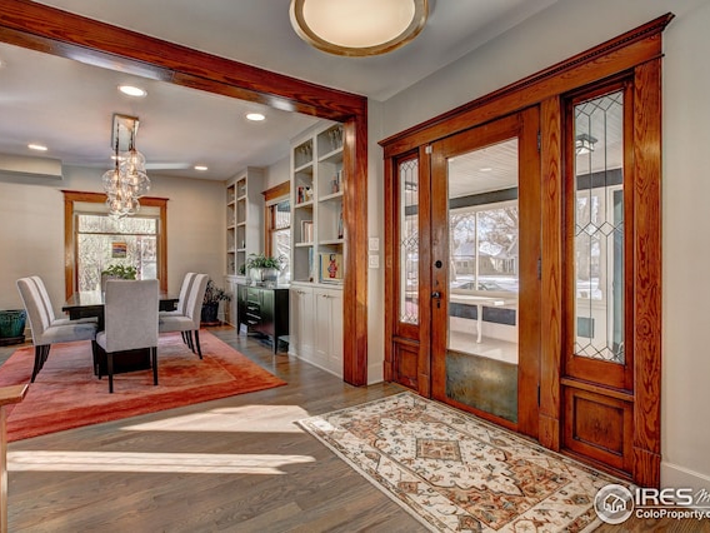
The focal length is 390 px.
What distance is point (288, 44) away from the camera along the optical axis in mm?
2645

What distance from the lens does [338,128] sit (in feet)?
13.6

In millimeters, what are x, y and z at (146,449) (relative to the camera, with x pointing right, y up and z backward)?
(-1290, -1134, -2364)

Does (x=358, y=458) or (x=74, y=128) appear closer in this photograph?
(x=358, y=458)

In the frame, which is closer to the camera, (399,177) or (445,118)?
(445,118)

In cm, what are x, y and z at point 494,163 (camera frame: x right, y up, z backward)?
(100, 74, -278)

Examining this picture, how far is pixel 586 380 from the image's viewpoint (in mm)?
2222

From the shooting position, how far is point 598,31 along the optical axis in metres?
2.14

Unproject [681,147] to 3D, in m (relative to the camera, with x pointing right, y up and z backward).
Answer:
(1.54, 0.56, -1.85)

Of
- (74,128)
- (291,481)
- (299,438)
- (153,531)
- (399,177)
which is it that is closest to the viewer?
(153,531)

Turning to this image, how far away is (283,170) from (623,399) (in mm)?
4995

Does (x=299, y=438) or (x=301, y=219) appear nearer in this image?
(x=299, y=438)

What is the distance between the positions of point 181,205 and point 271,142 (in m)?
2.91

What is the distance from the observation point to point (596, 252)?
7.25 ft

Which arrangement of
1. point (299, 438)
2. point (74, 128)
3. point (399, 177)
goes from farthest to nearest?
point (74, 128) > point (399, 177) > point (299, 438)

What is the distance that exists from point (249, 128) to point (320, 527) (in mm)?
4083

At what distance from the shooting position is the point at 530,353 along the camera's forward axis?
249 cm

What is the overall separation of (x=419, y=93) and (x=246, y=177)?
3.82 m

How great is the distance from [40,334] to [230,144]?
9.91 feet

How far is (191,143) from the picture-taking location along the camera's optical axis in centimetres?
502

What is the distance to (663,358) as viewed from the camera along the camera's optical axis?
1.91 metres

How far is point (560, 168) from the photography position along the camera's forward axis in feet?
7.61

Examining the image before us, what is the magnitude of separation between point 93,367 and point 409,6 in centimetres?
451
